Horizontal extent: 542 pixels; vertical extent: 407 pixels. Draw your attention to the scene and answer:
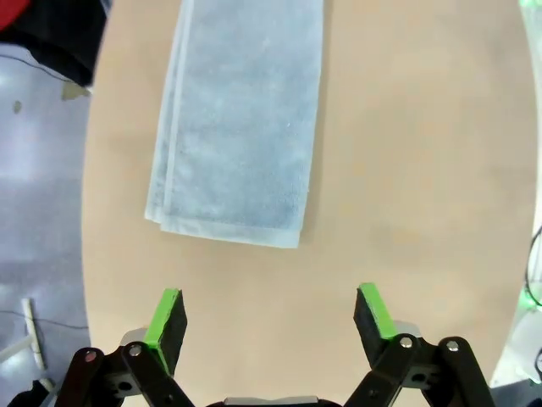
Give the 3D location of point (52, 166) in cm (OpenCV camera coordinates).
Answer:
(-111.3, -21.7, 128.4)

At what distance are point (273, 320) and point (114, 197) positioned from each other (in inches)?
9.38

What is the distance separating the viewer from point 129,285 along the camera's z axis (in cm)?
34.8

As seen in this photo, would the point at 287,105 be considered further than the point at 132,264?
No

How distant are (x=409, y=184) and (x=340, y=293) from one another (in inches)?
5.67

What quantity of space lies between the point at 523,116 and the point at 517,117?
0.013 meters

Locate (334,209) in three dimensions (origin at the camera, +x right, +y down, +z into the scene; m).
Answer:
(0.069, 0.000, 0.323)

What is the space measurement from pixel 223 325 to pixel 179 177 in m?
0.178

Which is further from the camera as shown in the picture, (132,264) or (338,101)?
(132,264)

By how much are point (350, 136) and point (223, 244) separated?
0.592ft

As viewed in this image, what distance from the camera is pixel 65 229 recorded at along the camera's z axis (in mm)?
1310

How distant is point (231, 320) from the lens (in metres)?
0.341

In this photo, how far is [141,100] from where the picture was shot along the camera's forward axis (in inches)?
12.91

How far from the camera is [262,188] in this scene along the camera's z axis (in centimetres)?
32.6

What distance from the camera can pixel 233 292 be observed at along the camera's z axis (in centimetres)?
33.8

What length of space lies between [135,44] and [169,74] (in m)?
0.073

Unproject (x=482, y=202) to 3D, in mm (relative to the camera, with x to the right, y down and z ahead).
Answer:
(256, -8, 310)

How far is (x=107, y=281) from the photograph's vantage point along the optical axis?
1.150ft

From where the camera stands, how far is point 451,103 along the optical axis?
0.303 metres

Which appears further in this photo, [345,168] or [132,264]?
[132,264]

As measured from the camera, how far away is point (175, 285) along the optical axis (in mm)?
343
